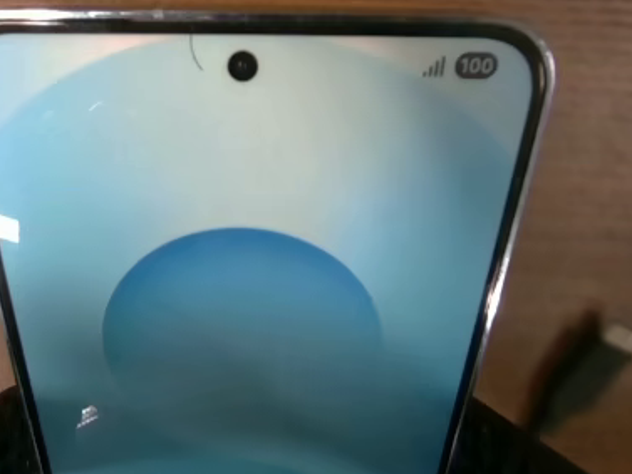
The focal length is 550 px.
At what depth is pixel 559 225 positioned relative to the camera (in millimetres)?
151

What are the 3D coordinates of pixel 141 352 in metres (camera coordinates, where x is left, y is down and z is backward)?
(0.026, 0.017, -0.079)

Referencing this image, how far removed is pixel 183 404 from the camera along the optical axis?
0.08 m

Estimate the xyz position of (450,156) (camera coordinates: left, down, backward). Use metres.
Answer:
(-0.016, -0.010, -0.069)

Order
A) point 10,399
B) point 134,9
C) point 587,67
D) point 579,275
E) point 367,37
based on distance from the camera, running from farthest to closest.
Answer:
point 579,275 > point 587,67 > point 134,9 > point 10,399 > point 367,37

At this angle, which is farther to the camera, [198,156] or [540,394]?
[540,394]

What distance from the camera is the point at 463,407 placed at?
0.09 metres

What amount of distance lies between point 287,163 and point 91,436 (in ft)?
0.18

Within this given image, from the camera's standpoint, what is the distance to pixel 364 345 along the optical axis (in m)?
0.08

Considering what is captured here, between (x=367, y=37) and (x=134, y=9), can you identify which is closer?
(x=367, y=37)

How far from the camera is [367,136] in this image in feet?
0.22

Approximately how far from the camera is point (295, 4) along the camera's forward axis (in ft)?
0.39

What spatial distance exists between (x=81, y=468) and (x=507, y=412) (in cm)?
13.1

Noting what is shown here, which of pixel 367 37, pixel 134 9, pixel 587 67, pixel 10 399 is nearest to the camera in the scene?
pixel 367 37

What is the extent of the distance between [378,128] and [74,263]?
0.04m

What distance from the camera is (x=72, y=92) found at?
0.200ft

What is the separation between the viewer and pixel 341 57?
6.3cm

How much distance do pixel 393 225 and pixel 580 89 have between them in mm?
89

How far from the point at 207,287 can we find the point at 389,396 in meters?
0.03

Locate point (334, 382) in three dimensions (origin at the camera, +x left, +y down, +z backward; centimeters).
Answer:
(-0.3, 2.2, -8.4)

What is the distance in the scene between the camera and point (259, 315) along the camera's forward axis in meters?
0.08

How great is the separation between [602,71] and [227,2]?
0.09 meters
